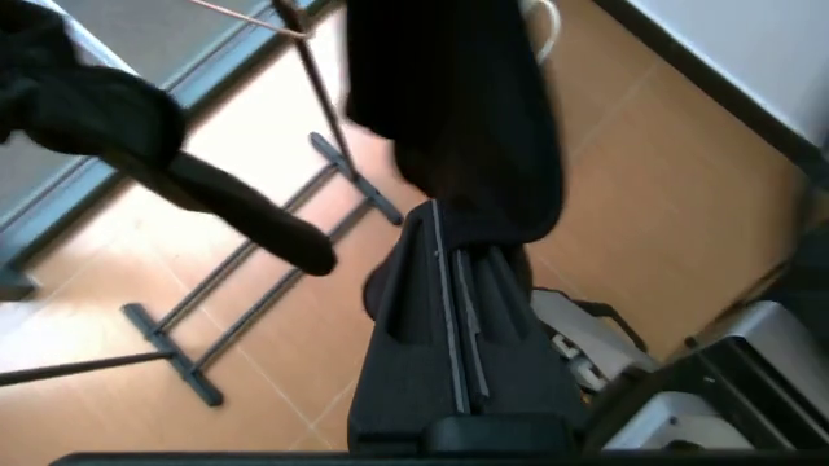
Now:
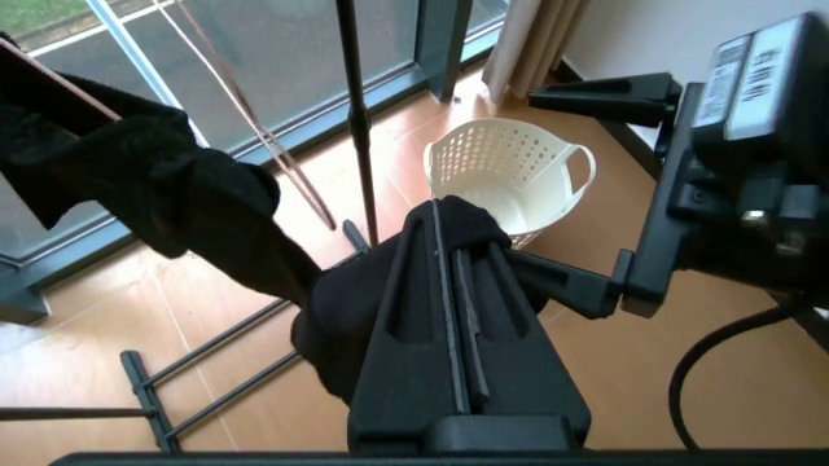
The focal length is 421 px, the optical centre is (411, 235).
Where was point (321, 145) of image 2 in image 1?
[267, 56]
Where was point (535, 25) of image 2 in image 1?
out of view
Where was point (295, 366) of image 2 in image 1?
[297, 284]
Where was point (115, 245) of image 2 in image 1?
[78, 208]
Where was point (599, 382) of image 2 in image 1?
[589, 241]
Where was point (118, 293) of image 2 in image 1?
[101, 252]
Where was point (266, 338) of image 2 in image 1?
[259, 264]
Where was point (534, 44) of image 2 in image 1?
out of view
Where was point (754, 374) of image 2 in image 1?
[735, 205]
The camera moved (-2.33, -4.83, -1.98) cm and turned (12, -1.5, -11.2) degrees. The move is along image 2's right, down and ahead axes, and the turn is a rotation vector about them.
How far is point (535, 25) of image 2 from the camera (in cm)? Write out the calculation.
Same point in image 1: out of view, so can't triangulate
Depth by eye ≈ 131.1 cm
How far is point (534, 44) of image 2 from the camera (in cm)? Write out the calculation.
Same point in image 1: out of view, so can't triangulate
Depth by eye ≈ 136.7 cm
